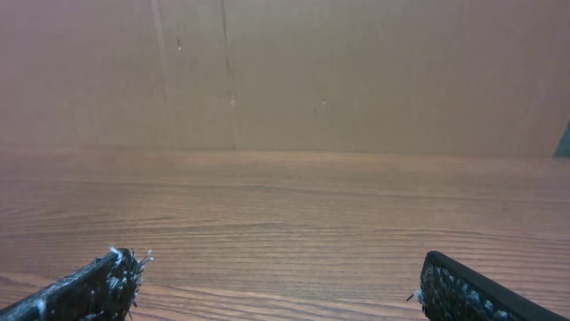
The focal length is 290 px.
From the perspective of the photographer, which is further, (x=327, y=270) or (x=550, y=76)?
(x=550, y=76)

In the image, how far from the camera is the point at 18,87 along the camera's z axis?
650 millimetres

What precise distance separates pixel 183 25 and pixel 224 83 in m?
0.13

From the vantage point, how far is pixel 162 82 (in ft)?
2.00

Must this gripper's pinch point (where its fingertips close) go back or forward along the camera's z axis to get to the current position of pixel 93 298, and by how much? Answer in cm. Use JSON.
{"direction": "back", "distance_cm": 2.5}

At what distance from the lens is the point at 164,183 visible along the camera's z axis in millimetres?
521

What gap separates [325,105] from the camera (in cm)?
59.2

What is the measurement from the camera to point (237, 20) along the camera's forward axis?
0.55 m

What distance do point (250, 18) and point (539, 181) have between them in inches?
23.19

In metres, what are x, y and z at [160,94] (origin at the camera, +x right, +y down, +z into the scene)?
(-0.262, -0.140, 0.620)

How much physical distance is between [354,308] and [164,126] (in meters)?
0.55

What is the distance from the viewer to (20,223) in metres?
0.42

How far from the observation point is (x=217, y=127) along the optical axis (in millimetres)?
637

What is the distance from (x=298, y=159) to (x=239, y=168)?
12.5 cm

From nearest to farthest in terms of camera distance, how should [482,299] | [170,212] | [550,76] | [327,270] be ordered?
[482,299] → [327,270] → [170,212] → [550,76]

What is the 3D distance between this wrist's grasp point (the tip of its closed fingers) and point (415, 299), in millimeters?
262

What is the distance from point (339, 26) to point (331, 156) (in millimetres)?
250

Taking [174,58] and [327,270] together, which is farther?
[174,58]

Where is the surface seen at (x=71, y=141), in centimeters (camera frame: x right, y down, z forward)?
(-51.0, -4.3, 69.2)

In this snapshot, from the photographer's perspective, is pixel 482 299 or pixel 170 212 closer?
pixel 482 299

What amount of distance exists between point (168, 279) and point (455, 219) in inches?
15.15

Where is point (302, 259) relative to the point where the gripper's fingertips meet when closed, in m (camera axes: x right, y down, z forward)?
(0.024, 0.085, 0.252)

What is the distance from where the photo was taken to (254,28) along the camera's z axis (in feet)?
1.80

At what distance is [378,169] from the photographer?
54.6 centimetres

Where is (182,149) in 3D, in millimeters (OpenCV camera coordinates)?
(-230, -23, 661)

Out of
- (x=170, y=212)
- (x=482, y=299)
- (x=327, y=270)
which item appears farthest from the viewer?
(x=170, y=212)

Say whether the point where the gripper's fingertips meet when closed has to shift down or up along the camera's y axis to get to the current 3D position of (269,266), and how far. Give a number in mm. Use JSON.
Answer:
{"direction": "down", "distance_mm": 90}
